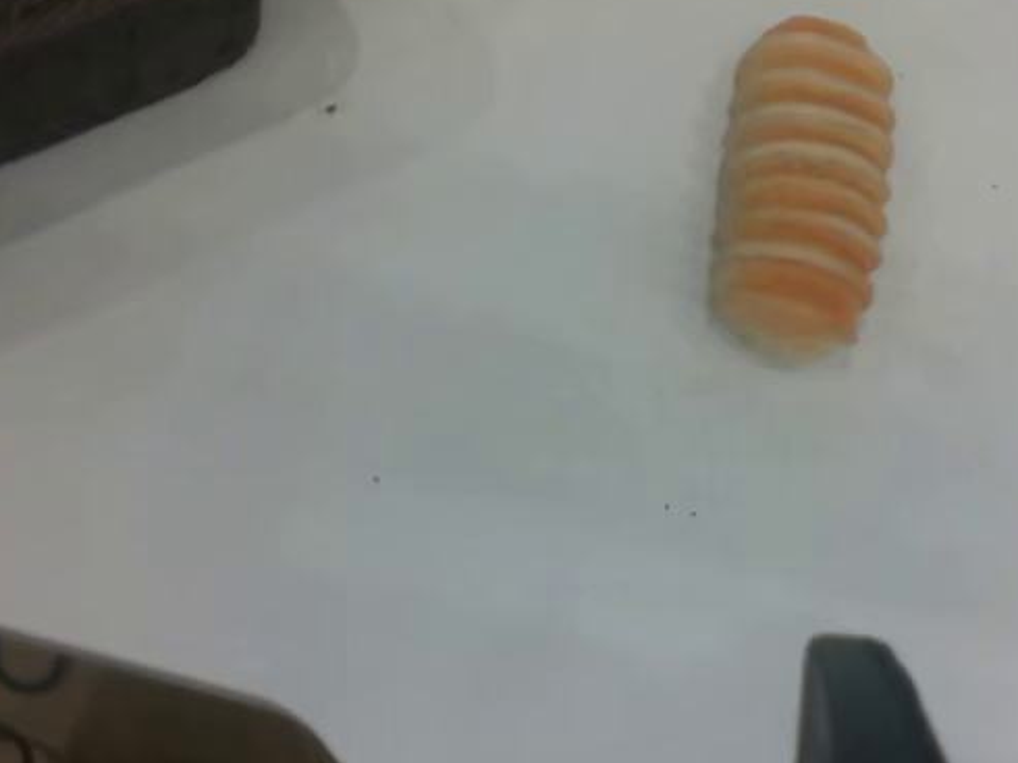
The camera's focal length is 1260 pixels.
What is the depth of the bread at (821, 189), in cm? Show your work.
True span ≈ 6.2 cm
Edges: (721, 180), (888, 196)
Apparent span = √((888 - 721)² + (196 - 180)²) = 168 px
Distance = focal length · true span / apparent span = 1260 · 6.2 / 168 = 46.5 cm
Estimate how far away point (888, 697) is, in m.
0.109
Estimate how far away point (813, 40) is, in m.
0.492
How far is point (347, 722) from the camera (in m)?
0.418
